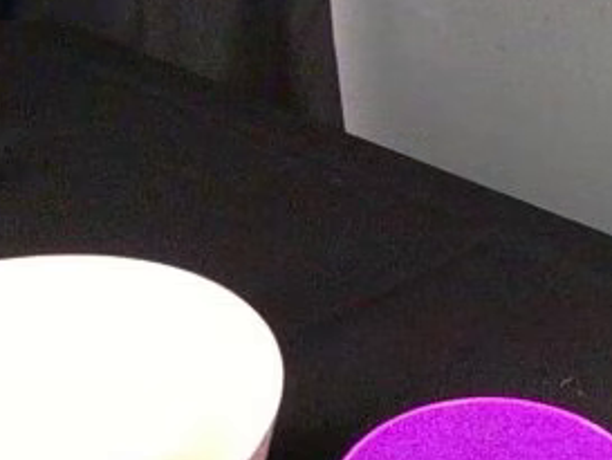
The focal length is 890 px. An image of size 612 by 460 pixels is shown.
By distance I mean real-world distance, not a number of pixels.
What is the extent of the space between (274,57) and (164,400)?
671 mm

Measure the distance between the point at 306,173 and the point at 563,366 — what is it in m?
0.221

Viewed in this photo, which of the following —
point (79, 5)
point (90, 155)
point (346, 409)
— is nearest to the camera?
point (346, 409)

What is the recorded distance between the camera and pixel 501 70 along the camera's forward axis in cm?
83.1

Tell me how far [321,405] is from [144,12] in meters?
0.674

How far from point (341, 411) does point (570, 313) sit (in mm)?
116

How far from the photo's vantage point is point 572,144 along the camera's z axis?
792mm

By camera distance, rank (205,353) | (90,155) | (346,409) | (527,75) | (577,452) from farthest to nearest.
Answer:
(527,75)
(90,155)
(346,409)
(205,353)
(577,452)

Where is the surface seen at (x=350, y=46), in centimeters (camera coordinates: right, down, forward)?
(5.2, -20.7, 99.1)

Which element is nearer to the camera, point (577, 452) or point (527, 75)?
point (577, 452)

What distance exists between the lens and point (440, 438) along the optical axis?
164 mm

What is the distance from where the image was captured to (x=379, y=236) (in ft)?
1.469

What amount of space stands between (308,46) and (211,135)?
323 mm

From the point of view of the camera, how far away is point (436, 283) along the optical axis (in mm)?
405

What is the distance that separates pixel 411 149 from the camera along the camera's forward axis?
966mm

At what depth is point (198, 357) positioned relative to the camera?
0.260 metres

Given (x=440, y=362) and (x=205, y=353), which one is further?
(x=440, y=362)

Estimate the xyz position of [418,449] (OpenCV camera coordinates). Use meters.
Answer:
(0.021, 0.041, 0.163)

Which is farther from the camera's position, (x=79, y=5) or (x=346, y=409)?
(x=79, y=5)

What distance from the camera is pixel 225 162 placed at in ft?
1.771

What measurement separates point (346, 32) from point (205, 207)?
1.801 feet

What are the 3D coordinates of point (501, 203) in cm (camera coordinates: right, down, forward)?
(10.7, -1.5, 47.3)

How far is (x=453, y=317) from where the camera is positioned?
1.248 feet
